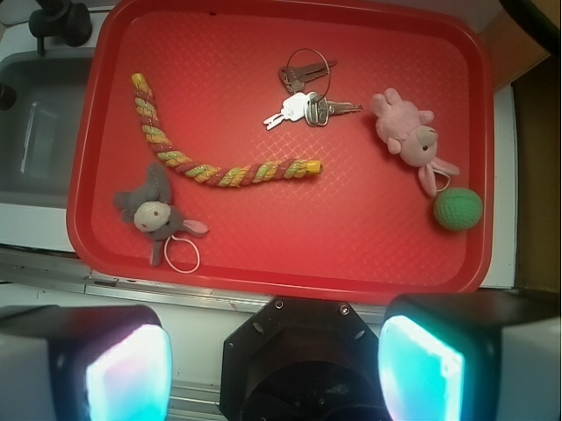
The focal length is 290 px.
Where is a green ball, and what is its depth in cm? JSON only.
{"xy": [457, 208], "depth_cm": 26.3}
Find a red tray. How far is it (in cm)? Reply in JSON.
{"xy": [262, 254], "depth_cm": 28.4}
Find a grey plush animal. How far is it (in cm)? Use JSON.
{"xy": [150, 208], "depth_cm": 24.7}
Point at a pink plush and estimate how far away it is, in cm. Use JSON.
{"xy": [409, 136], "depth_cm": 26.4}
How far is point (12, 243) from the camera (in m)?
0.301
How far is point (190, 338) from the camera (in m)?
0.282
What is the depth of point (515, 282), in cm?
28.2
